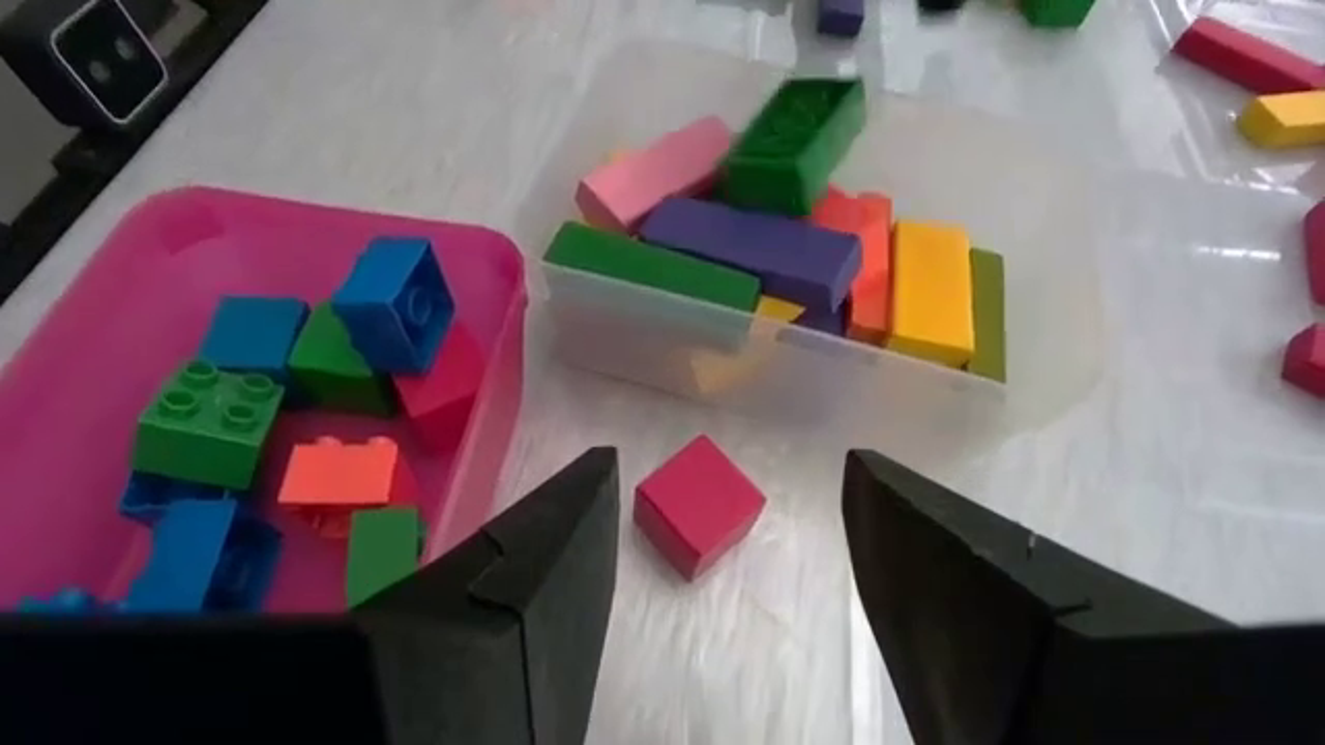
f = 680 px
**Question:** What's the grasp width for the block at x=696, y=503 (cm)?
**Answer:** 3.8 cm.

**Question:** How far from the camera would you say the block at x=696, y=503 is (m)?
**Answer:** 0.211 m.

